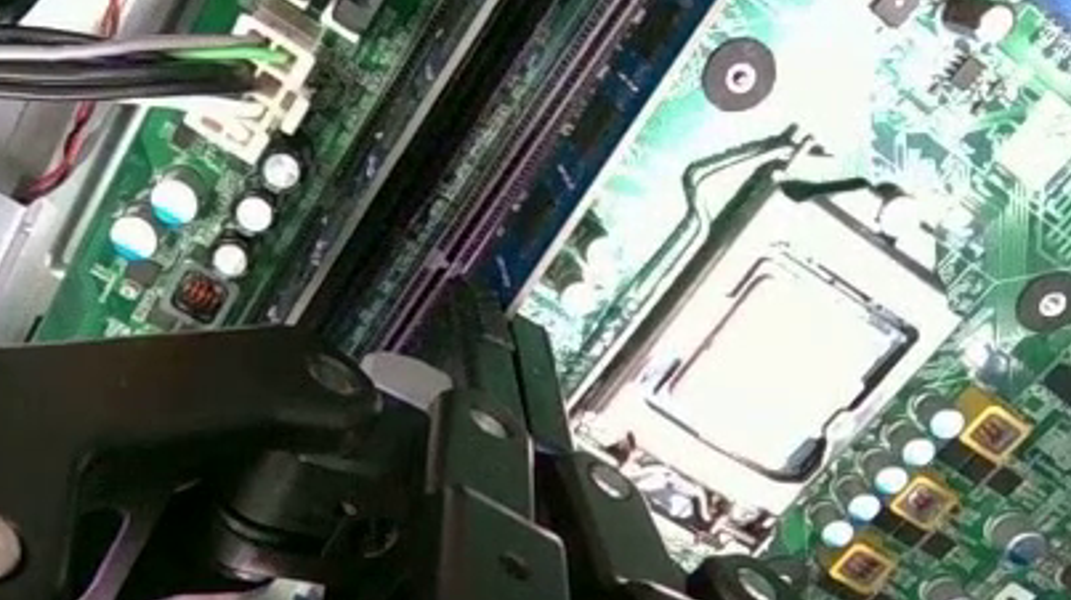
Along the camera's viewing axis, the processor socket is 7.4 inches out.
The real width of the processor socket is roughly 2.2 inches.
